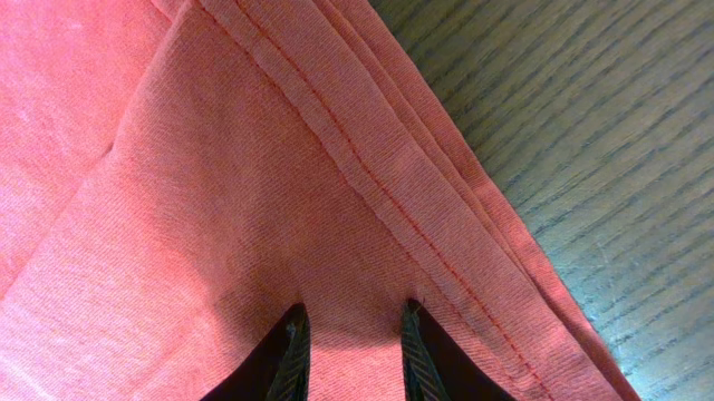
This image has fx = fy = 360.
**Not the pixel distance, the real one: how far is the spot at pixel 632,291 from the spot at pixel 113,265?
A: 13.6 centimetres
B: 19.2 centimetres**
A

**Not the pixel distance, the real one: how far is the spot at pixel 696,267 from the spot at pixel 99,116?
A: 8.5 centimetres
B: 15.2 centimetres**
B

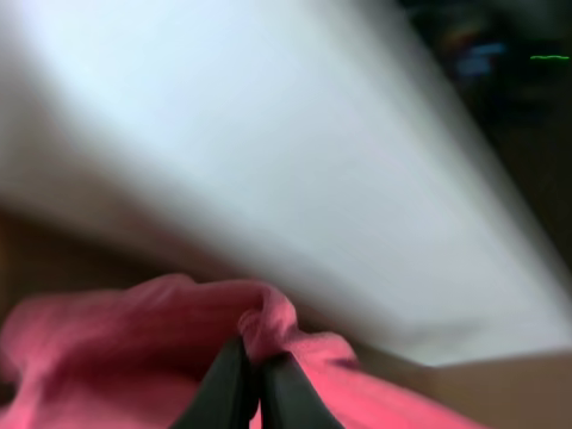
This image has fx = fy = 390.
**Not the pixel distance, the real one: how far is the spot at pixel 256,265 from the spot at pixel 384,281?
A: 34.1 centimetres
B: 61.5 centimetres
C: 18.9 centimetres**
C

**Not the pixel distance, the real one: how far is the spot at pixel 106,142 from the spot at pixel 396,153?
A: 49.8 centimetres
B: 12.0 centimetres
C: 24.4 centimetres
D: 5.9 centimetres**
C

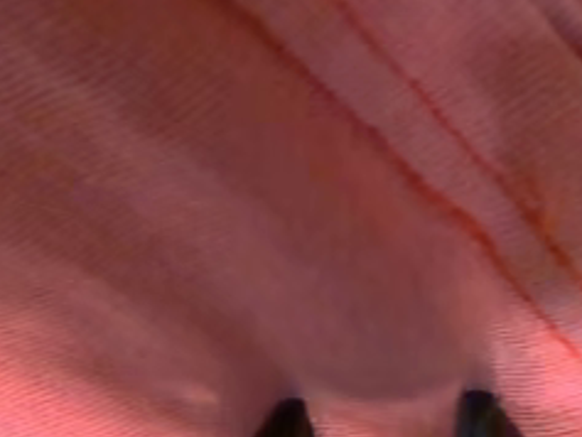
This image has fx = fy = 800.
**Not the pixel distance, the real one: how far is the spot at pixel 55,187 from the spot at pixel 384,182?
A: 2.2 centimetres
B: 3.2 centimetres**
B

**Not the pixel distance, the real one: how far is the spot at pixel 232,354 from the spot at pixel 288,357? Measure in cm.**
0.6 centimetres

